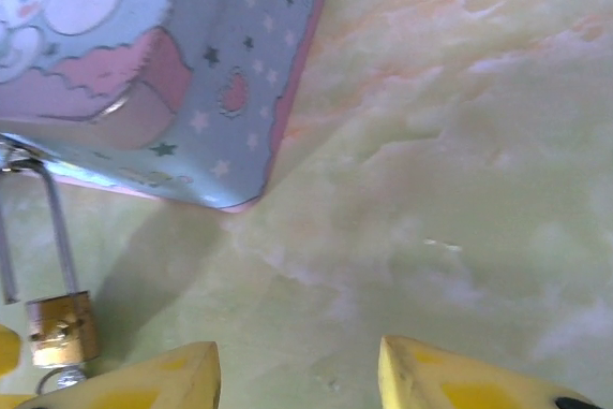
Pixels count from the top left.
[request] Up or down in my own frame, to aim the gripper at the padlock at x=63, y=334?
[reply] Down
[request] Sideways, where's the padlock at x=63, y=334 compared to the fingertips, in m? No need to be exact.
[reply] 0.09 m to the left
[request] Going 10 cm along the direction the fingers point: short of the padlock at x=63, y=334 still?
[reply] No
